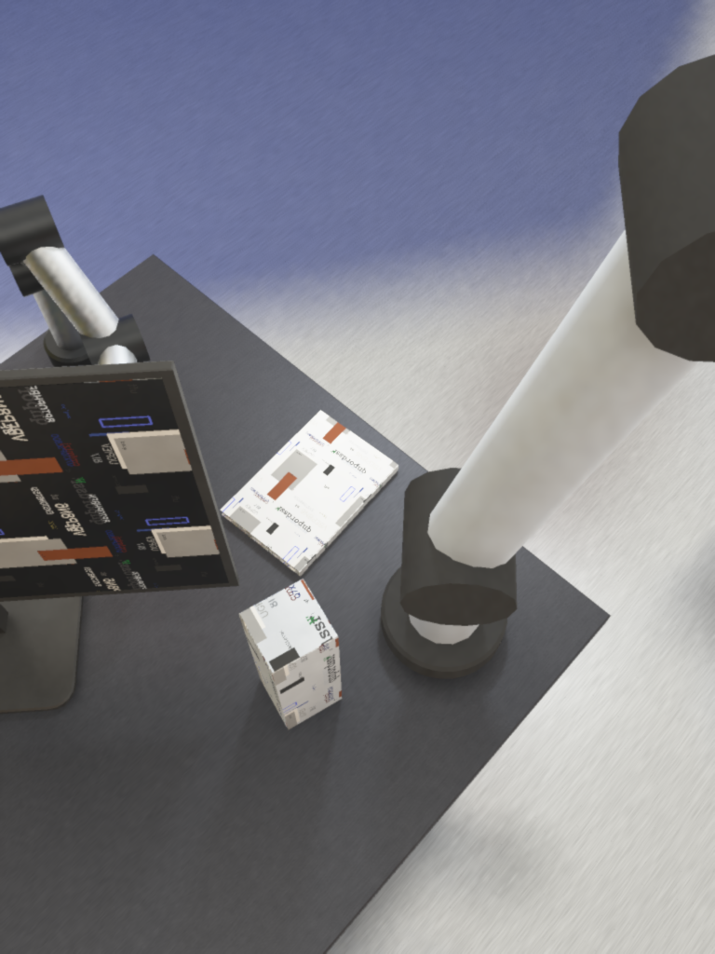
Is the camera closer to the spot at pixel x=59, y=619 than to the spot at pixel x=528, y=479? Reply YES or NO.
NO
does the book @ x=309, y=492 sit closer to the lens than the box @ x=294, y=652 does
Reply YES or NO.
NO
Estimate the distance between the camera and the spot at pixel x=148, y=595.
About 1055mm
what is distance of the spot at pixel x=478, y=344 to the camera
About 2293mm
